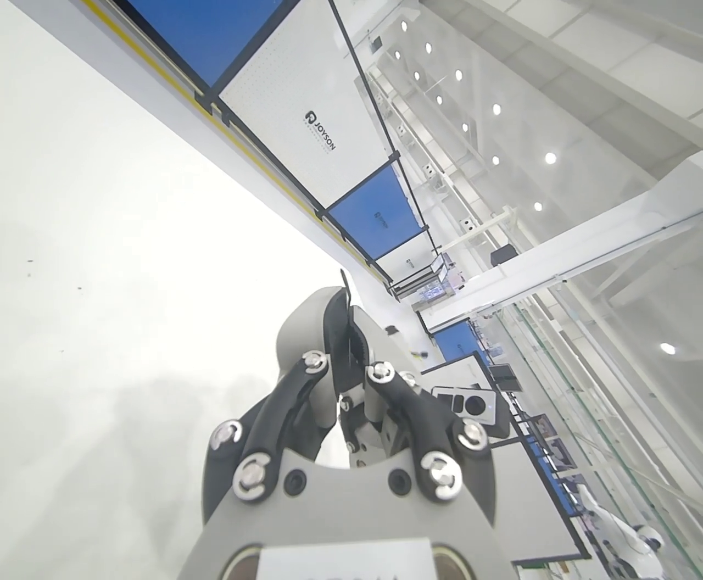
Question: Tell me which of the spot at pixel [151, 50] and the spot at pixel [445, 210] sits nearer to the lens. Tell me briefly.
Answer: The spot at pixel [151, 50], I think.

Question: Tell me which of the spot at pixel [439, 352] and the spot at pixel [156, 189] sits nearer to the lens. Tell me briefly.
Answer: The spot at pixel [156, 189], I think.

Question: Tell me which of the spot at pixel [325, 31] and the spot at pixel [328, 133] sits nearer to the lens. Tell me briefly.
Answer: The spot at pixel [325, 31], I think.

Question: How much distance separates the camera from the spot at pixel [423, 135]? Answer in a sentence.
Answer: The camera is 5.41 m from the spot at pixel [423, 135].

